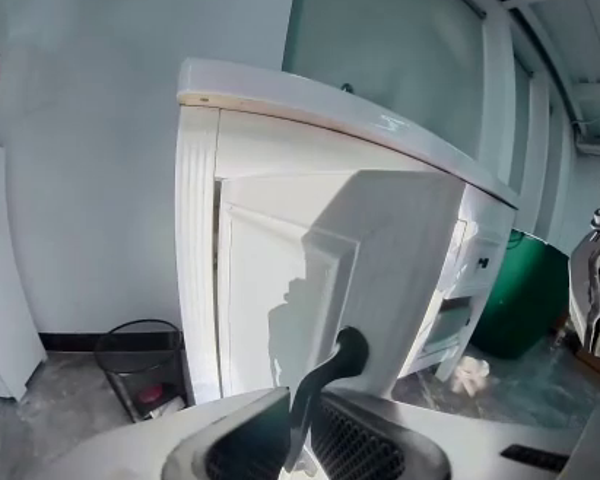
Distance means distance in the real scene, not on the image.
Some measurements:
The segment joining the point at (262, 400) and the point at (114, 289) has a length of 85.3 centimetres.
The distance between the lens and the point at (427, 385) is 67.5 centimetres.
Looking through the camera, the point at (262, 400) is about 7.5 centimetres away.
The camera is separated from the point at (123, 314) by 65.0 centimetres.
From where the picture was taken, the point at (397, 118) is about 32.8 centimetres away.
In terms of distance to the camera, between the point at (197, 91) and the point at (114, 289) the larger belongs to the point at (114, 289).
